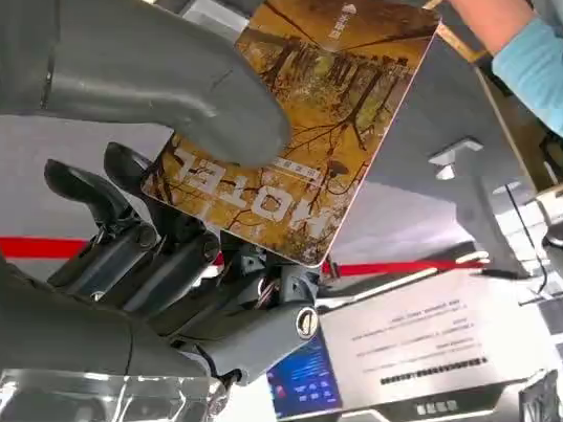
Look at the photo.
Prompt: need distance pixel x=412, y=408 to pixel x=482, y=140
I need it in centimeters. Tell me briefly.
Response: Between pixel x=412, y=408 and pixel x=482, y=140, the distance is 468 cm.

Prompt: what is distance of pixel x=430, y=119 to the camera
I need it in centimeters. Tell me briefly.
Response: The camera is separated from pixel x=430, y=119 by 276 cm.

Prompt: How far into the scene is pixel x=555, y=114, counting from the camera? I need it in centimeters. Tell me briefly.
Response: In this image, the depth of pixel x=555, y=114 is roughly 59 cm.

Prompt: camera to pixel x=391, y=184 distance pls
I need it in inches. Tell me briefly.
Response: The distance from the camera to pixel x=391, y=184 is 142 in.

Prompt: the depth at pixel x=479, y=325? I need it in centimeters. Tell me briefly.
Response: In camera coordinates, pixel x=479, y=325 has a depth of 624 cm.

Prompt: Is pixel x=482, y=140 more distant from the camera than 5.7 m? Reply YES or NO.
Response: NO

